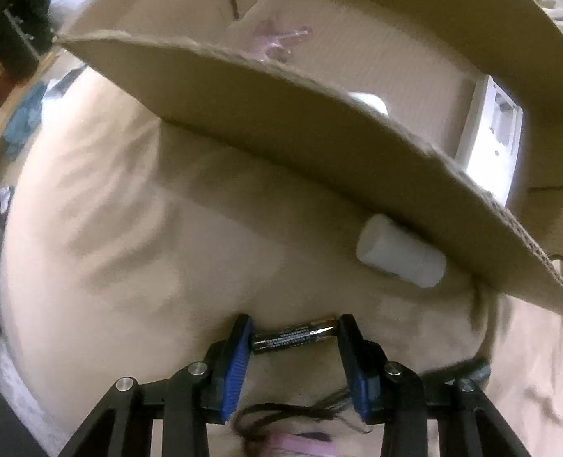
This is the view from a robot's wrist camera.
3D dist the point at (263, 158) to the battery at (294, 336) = 8.6 centimeters
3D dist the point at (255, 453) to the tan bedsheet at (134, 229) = 13.3 centimeters
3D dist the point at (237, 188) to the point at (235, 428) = 12.3 centimeters
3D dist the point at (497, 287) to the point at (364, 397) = 11.8 centimeters
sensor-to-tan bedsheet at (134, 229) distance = 11.5 centimeters
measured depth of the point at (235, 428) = 9.7 centimeters
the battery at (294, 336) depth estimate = 10.3 centimeters
